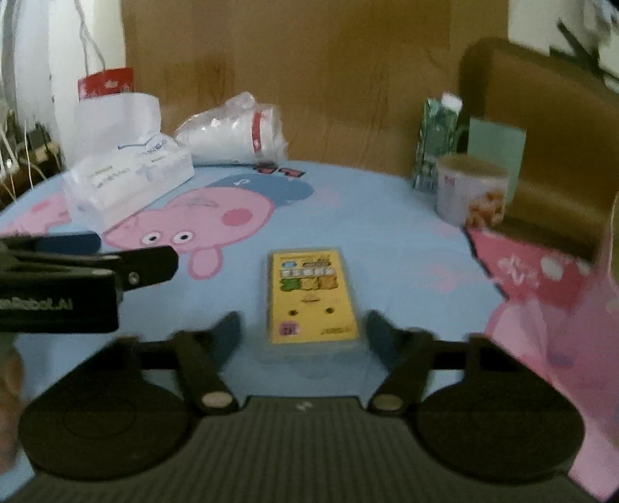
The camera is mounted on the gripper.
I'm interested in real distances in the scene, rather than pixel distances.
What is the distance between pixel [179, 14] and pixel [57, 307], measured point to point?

Approx. 23in

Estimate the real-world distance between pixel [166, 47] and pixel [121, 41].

Approx. 7in

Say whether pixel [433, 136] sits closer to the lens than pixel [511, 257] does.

Nope

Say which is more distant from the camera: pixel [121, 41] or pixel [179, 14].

Pixel [121, 41]

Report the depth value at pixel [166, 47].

Approx. 17in

